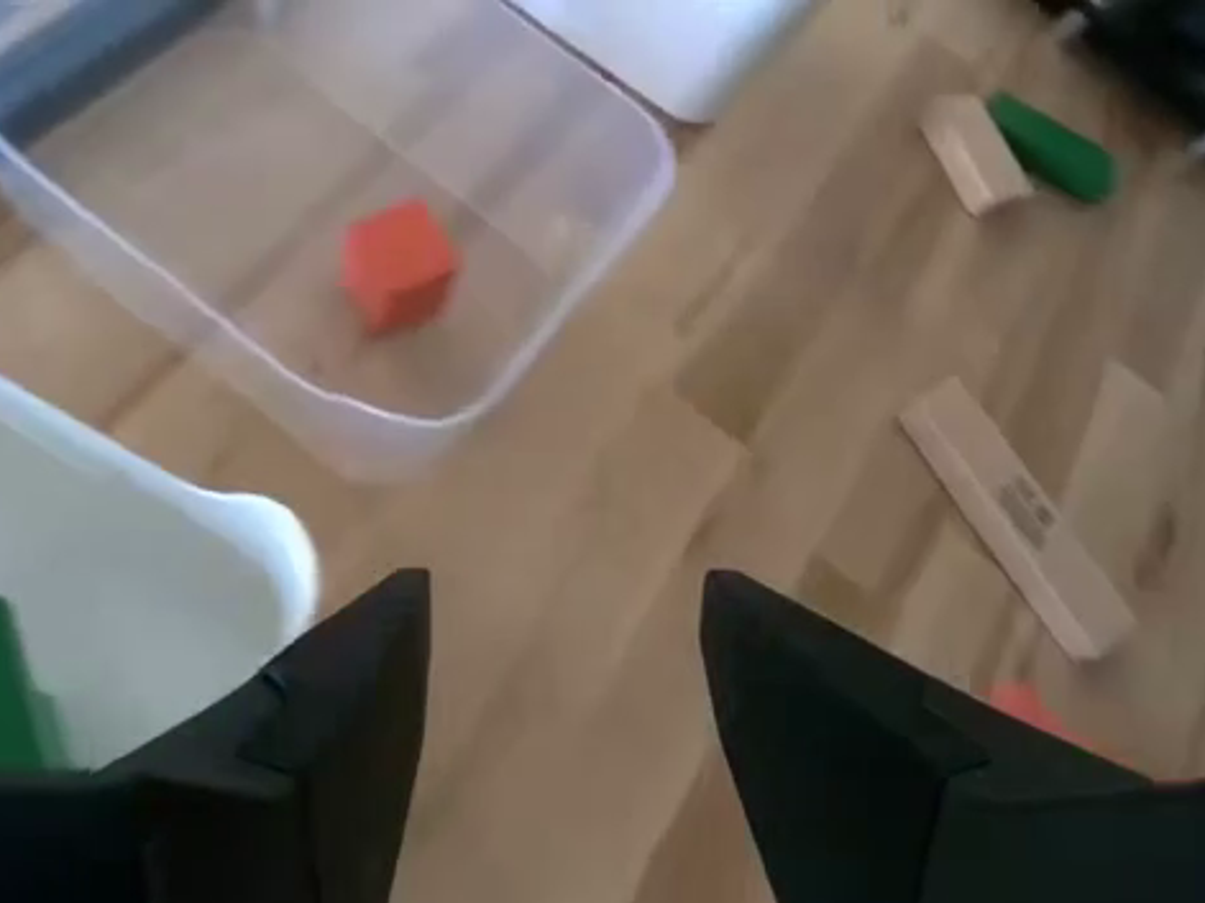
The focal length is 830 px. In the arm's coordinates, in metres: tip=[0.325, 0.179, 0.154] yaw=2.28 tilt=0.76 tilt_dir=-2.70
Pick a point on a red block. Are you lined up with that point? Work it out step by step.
Red block: pixel (400, 246)
Where the gripper would land if lowered straight down: (411, 720)
Error right in the picture: about -0.015 m
Error up in the picture: about 0.151 m
Picture right, in the arm's axes = (cos(yaw), sin(yaw)) = (cos(2.28), sin(2.28)) = (-0.651, 0.759)
Picture up, in the arm's axes = (-sin(yaw), cos(yaw)) = (-0.759, -0.651)
Move = error right * picture right + error up * picture up = -0.015 * (-0.651, 0.759) + 0.151 * (-0.759, -0.651) = (-0.105, -0.110) m
Target = tip + move = (0.325, 0.179) + (-0.105, -0.110) = (0.220, 0.069) m
Distance to move = sqrt((-0.105)^2 + (-0.110)^2) = 0.152 m
Lined up (within 0.02 m)? 0.152 >= 0.02, so no
